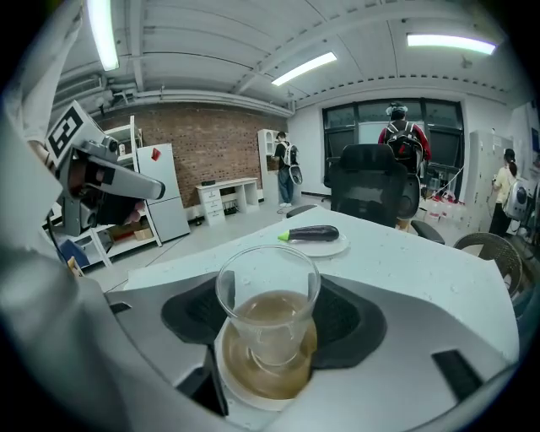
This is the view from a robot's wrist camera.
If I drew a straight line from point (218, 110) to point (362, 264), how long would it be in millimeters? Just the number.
3516
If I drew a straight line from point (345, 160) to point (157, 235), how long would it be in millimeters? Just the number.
2580
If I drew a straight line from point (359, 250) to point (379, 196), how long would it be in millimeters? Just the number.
602
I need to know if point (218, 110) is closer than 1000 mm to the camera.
No.
